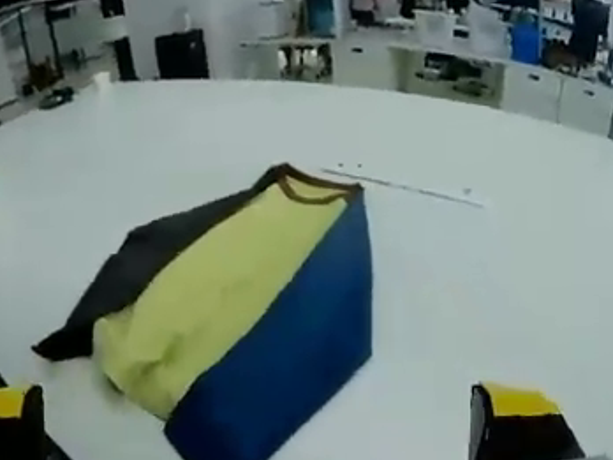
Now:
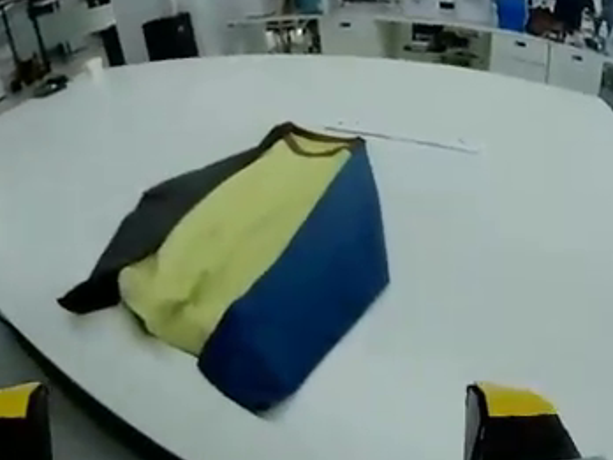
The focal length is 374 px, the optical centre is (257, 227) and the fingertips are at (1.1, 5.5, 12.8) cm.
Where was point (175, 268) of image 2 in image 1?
[149, 326]
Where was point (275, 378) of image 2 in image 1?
[243, 451]
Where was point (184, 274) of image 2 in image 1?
[158, 333]
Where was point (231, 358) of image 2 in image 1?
[199, 428]
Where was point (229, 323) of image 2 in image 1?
[200, 391]
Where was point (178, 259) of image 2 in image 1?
[154, 316]
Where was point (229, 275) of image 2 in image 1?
[206, 337]
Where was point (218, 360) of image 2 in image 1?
[185, 429]
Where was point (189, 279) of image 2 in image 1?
[163, 339]
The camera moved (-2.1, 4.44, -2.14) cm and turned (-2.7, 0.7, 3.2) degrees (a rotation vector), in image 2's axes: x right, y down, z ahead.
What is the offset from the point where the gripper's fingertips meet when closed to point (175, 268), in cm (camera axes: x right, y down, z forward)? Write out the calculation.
Same point in image 1: (149, 326)
Lens distortion: too large to triangulate
Estimated depth ≈ 36.1 cm
Right of the camera ≈ -8.1 cm
Down from the camera ≈ 4.1 cm
From the fingertips = (right, down, depth) − fingertips = (-8.1, 4.1, 36.1) − (1.1, 5.5, 12.8) = (-9.2, -1.4, 23.3) cm
Between the fingers? no
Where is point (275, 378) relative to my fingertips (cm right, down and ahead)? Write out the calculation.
Same point in image 1: (243, 451)
Lens distortion: too large to triangulate
Estimated depth ≈ 27.5 cm
Right of the camera ≈ 1.4 cm
Down from the camera ≈ 11.8 cm
From the fingertips = (right, down, depth) − fingertips = (1.4, 11.8, 27.5) − (1.1, 5.5, 12.8) = (0.3, 6.3, 14.7) cm
Between the fingers? no
